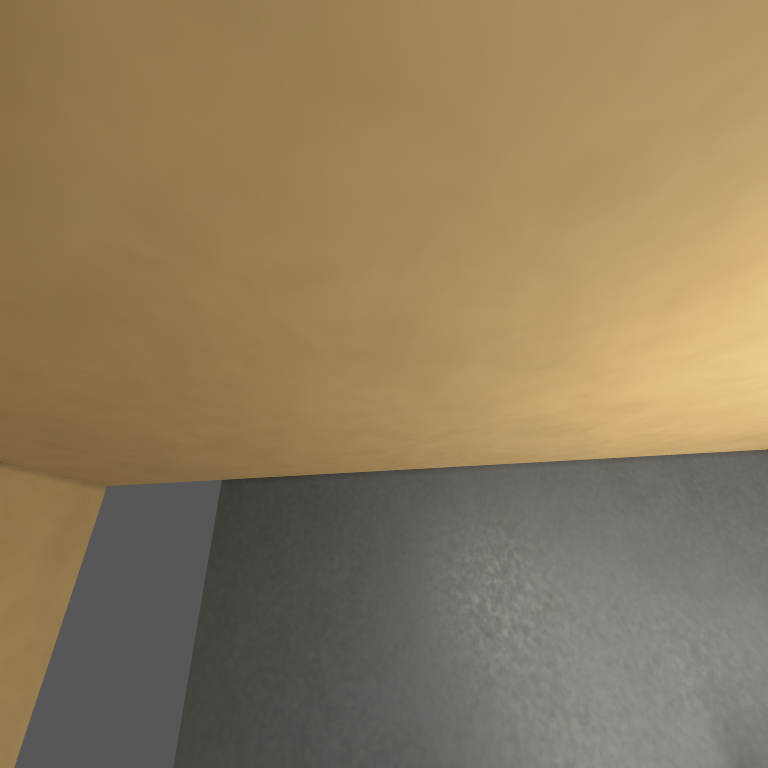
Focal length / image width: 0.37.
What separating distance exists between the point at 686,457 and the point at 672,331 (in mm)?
2919

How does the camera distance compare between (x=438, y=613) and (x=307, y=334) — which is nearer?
(x=307, y=334)

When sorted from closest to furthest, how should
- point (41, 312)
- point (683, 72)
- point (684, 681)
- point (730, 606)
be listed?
point (683, 72), point (41, 312), point (684, 681), point (730, 606)

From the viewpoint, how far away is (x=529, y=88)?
475 millimetres

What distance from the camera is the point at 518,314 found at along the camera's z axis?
0.961 meters

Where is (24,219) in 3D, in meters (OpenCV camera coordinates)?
(-0.695, -0.318, 0.602)

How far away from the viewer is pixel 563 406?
5.549ft

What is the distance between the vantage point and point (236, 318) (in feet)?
2.928

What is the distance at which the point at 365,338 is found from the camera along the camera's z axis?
1.019m

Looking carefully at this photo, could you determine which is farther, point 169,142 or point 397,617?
point 397,617

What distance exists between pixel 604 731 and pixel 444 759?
111.7cm

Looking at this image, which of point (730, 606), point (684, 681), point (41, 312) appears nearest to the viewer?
point (41, 312)

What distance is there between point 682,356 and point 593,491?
81.23 inches

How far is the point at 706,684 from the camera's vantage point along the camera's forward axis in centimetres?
226.5

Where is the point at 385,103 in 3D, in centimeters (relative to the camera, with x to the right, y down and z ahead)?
(0.2, -43.3, 48.0)

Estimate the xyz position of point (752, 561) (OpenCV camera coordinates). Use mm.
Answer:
(3152, 1518, 2662)

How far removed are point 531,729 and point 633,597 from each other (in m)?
1.243

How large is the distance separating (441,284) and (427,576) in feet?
8.068

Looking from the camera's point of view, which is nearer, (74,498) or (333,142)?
(333,142)

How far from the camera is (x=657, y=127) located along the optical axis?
0.533 meters

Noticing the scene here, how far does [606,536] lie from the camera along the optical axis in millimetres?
2694

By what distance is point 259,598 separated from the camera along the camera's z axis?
2.364m

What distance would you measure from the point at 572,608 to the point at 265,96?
3379mm
